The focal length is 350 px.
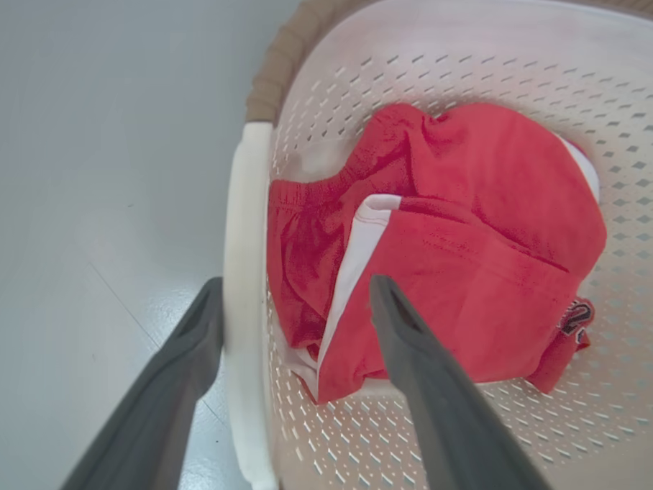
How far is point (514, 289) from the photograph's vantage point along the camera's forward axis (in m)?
0.193

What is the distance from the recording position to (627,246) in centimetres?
24.3

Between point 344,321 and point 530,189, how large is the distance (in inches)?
4.95

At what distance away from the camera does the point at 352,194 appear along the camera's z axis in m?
0.199

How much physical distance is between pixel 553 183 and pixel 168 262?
24.3cm

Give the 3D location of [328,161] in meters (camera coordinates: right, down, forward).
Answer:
(0.001, -0.050, 0.216)

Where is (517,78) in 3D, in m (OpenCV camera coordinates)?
(0.098, -0.086, 0.189)

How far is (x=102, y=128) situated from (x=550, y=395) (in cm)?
34.8

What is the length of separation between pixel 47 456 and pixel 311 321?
219 millimetres

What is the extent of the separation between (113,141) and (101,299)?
0.107 m

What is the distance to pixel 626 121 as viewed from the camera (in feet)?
0.663

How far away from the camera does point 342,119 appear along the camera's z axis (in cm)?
19.6

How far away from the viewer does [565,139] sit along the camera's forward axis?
0.221 meters

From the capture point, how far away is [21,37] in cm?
20.8

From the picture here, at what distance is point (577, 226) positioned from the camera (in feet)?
0.679

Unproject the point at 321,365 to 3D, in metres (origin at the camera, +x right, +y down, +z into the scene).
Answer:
(-0.003, 0.067, 0.194)

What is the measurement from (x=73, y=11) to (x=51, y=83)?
4.8cm

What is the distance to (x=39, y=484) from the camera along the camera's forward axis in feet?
0.742
